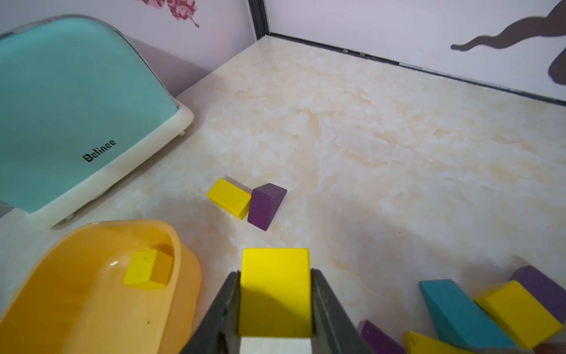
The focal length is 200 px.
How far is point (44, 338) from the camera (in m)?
0.194
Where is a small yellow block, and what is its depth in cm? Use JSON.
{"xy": [148, 270], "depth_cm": 20.4}
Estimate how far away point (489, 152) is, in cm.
24.1
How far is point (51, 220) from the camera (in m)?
0.284
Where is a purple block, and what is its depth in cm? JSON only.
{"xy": [268, 194], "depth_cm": 23.3}
